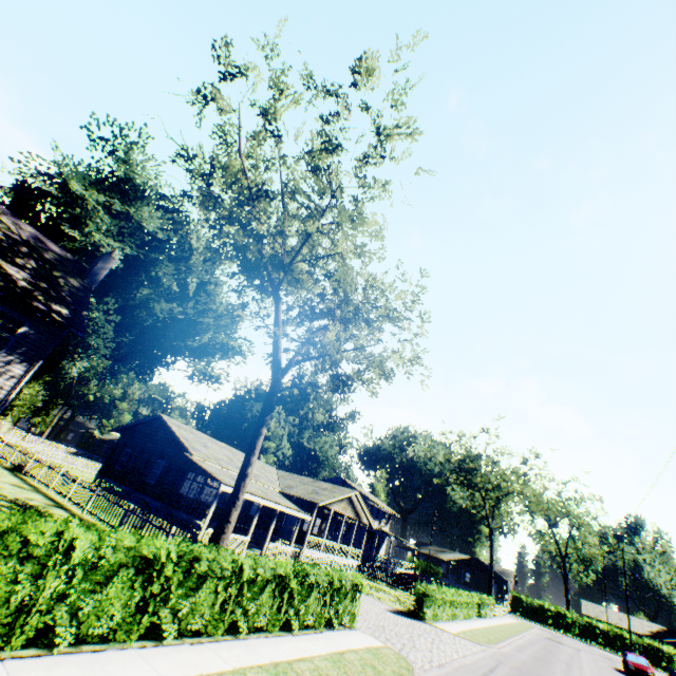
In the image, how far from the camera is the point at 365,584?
2789 centimetres

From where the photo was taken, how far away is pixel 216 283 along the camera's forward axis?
164ft

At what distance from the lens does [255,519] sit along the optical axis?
2314cm

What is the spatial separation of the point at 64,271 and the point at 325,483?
27687 mm

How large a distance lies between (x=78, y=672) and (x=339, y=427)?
68697mm

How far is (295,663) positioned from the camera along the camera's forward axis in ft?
27.4

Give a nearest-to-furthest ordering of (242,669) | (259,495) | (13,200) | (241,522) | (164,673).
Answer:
(164,673) → (242,669) → (259,495) → (241,522) → (13,200)

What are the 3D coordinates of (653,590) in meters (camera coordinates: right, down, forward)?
(72.99, 58.57, 78.25)

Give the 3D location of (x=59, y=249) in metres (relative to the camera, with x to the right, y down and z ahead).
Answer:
(-14.86, -4.71, 18.05)

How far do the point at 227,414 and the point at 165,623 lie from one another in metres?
60.2

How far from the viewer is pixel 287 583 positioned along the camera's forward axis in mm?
10477

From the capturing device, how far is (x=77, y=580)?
6016mm

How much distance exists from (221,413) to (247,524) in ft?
125

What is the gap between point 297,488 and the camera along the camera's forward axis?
31.0 m

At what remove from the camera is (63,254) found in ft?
59.4

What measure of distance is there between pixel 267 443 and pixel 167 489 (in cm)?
3180

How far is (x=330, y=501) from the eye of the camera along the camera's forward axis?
2867 cm

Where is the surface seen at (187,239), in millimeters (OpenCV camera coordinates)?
(-20067, -13167, 45062)

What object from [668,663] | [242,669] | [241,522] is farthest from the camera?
[668,663]

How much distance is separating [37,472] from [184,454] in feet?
29.6

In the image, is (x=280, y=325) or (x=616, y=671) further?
(x=616, y=671)

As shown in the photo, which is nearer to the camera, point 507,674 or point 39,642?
point 39,642

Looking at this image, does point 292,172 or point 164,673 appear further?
point 292,172
